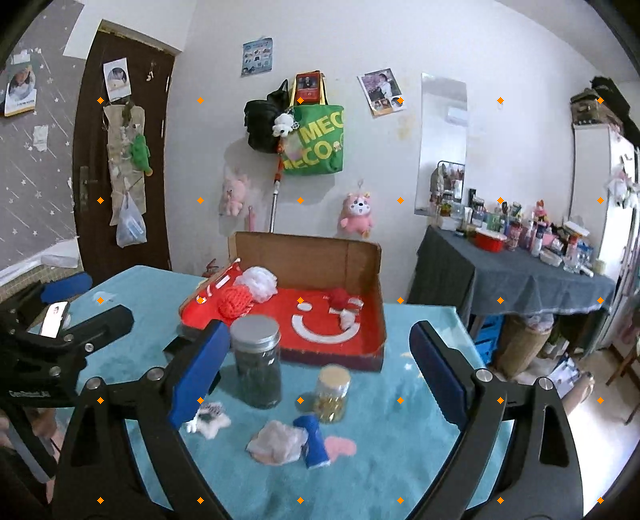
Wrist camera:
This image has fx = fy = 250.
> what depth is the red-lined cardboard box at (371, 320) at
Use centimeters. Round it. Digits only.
47
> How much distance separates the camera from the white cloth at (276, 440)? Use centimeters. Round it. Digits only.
21
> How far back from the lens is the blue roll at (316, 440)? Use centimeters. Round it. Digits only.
23
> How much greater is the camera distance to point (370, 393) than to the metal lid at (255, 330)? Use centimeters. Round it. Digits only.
6
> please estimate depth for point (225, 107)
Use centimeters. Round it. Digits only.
130
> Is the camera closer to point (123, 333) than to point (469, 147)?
yes
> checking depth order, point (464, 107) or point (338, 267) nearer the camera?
point (338, 267)
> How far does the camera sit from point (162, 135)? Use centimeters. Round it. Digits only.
138
